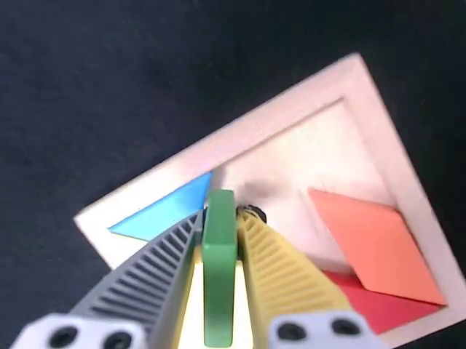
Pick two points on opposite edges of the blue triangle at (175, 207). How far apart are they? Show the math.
True span ≈ 3.7 cm
Endpoints: (125, 236), (207, 189)
Apparent span = √((207 − 125)² + (236 − 189)²) = 95 px
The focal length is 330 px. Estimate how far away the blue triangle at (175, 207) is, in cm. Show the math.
Depth = focal length × true span ÷ apparent span = 330 × 3.7 ÷ 95 = 12.9 cm
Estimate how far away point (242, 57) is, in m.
0.11
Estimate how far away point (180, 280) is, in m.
0.10
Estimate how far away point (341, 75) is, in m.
0.11
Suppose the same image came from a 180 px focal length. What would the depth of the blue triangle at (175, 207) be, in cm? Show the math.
Depth = focal length × true span ÷ apparent span = 180 × 3.7 ÷ 95 = 7.0 cm
